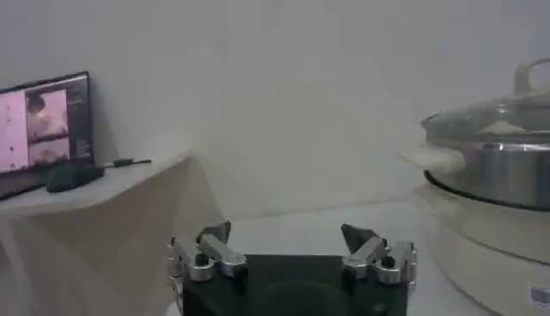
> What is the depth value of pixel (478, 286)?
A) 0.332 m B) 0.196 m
A) 0.332 m
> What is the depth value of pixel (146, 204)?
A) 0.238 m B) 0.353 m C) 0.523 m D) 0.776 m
D) 0.776 m
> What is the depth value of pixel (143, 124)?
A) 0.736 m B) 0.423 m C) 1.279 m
A) 0.736 m
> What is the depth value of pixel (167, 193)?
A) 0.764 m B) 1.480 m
A) 0.764 m
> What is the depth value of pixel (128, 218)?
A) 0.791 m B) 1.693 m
A) 0.791 m
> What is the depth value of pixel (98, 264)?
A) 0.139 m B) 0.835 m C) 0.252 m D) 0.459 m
B) 0.835 m
